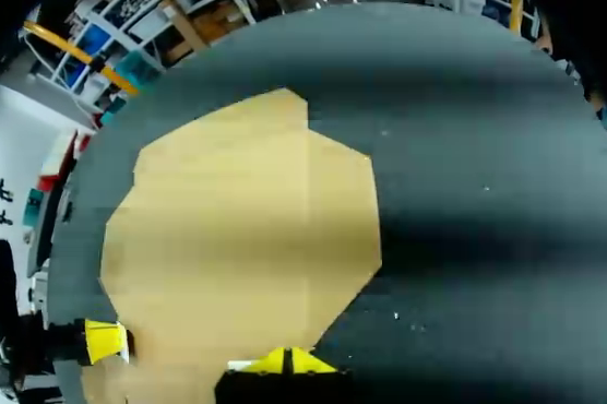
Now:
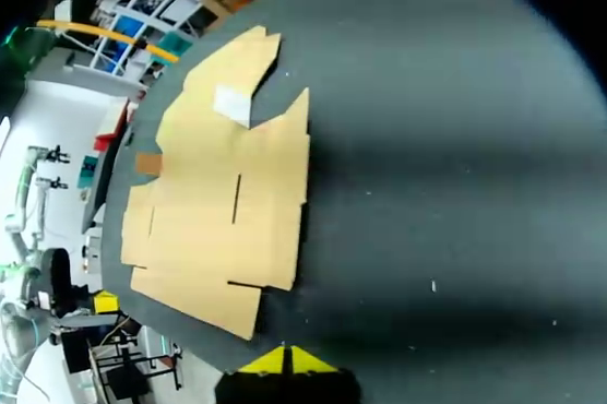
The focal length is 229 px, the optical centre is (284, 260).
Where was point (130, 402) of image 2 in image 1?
out of view
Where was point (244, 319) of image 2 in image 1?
out of view
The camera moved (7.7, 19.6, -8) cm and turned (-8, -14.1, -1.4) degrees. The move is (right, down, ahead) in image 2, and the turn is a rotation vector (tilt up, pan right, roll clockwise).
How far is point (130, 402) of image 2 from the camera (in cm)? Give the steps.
In image 1: out of view, so can't triangulate
Depth by eye ≈ 234.4 cm
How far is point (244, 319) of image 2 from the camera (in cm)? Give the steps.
In image 1: out of view, so can't triangulate
Depth by eye ≈ 17.1 cm
